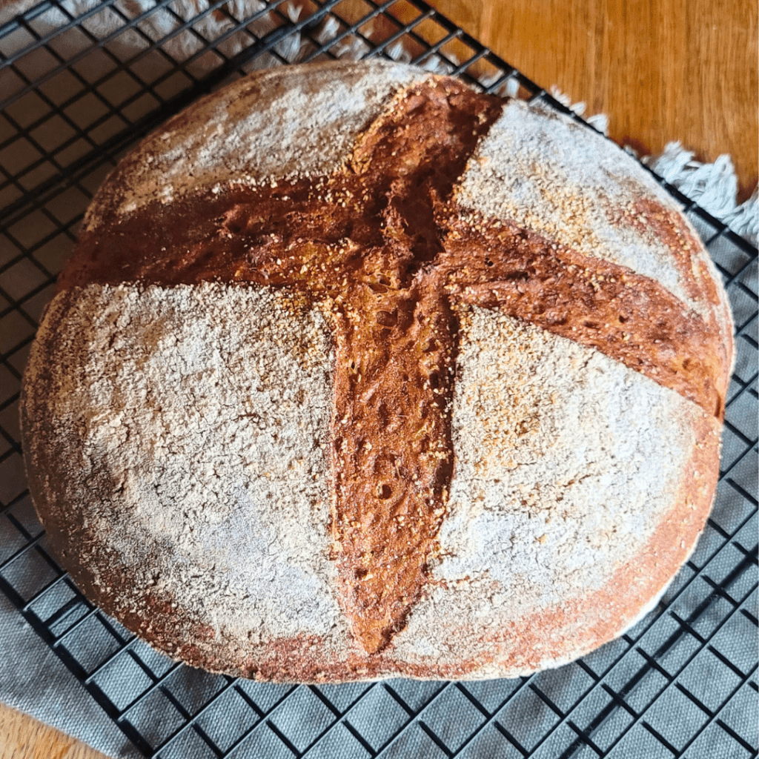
The camera is separated from the round bread loaf by 38.0 cm.
From the camera's viewpoint, the closer of the spot at (524,247) and the spot at (14,551) is the spot at (524,247).
The range from the camera to the spot at (168,594) is 38.4 cm.
Looking through the camera, the spot at (84,259) is about 41.4 cm away.
The direct distance between the round bread loaf @ (378,385) and the spot at (524,247) works out to 7.2 cm.
